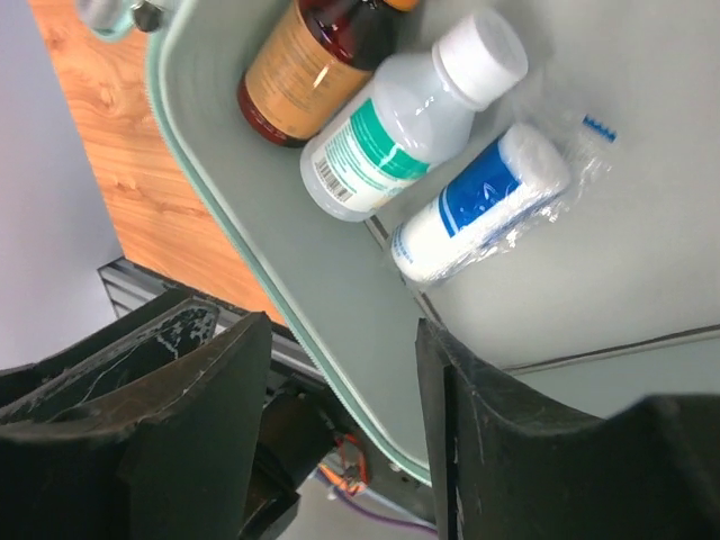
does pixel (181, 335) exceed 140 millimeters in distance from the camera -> Yes.
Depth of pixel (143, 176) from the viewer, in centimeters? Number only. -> 39.3
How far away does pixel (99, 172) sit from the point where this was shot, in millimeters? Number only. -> 434
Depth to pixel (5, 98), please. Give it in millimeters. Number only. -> 415
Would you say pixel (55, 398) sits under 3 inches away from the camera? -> No.
